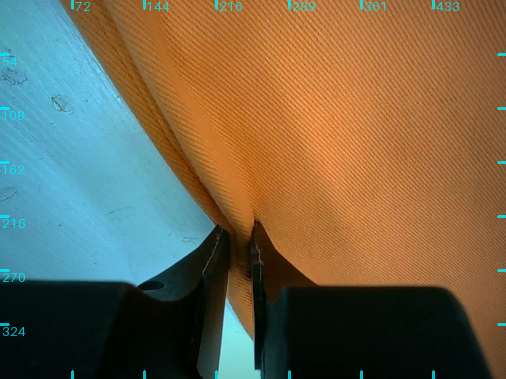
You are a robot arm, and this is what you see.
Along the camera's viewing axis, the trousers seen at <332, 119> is 4.8 inches out.
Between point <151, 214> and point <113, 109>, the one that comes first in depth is point <113, 109>.
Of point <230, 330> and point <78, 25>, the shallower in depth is point <78, 25>.
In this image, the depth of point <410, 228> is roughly 5.9 inches.
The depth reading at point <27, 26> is 3.8 inches.
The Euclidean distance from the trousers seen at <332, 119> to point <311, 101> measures 0.5 inches.
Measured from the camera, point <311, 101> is 4.6 inches away.
